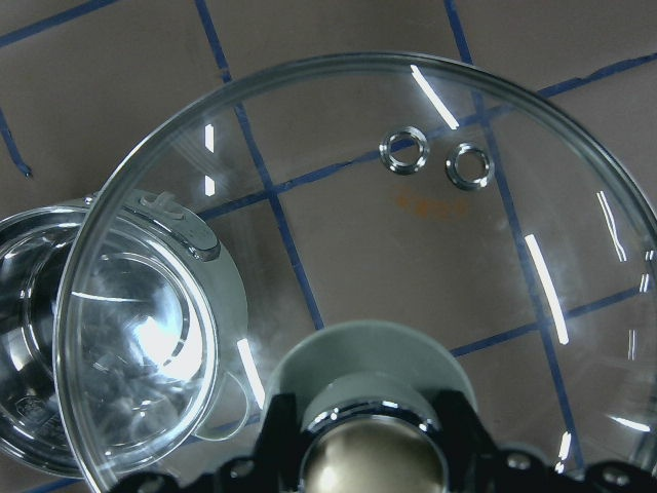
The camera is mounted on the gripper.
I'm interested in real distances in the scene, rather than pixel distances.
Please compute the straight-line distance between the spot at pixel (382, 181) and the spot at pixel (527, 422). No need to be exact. About 32 cm.
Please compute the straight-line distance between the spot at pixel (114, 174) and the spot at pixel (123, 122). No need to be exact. About 35 cm.
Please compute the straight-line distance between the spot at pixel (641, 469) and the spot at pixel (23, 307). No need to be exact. About 52 cm.
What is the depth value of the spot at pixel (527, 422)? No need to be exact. About 54 cm.
